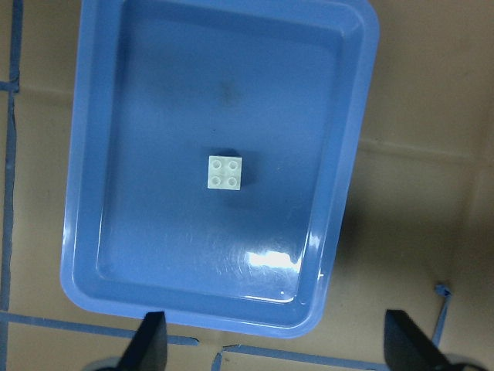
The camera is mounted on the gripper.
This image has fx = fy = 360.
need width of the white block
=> 31 millimetres
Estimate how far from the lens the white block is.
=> 347 millimetres
